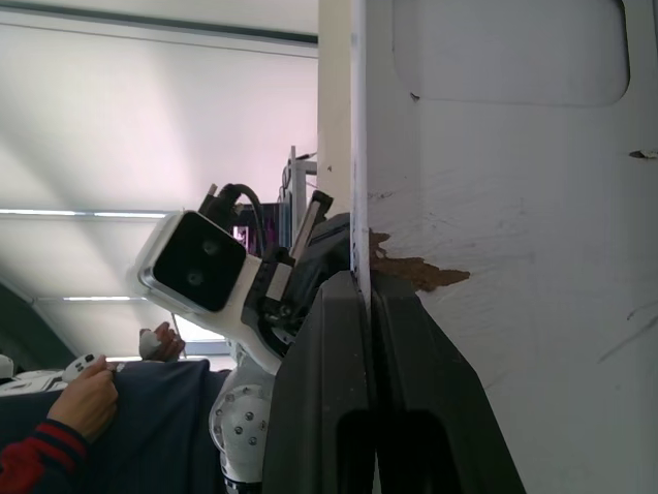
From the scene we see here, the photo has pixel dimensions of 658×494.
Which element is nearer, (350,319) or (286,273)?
(350,319)

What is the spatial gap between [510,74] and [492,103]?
0.013 meters

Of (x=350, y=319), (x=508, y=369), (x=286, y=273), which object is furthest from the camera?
(x=286, y=273)

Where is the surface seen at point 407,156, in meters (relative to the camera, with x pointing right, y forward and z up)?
(0.023, 0.118, 0.026)

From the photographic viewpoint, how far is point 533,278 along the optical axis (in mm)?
116

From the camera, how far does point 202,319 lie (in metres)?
0.195

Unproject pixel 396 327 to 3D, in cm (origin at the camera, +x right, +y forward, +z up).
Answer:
(1.2, 7.0, -1.4)

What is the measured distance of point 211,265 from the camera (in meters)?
0.198

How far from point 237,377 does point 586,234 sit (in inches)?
9.56

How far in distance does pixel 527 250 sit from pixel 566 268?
0.044ft

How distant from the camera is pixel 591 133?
5.11 inches

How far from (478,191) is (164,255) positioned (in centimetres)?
13.8

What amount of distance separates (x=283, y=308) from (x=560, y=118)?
13.1 cm

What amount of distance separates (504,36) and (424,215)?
68mm

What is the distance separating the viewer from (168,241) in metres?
0.189

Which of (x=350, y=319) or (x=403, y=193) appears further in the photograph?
(x=403, y=193)

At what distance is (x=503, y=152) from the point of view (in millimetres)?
123

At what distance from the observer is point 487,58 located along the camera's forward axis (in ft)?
0.422

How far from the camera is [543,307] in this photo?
0.379ft

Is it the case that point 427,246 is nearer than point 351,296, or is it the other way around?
point 351,296

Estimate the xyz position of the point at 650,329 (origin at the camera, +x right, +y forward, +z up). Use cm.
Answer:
(9.3, 11.8, -2.4)

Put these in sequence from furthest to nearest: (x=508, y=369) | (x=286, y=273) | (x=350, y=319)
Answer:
(x=286, y=273) → (x=508, y=369) → (x=350, y=319)

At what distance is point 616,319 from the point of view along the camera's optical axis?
118 mm
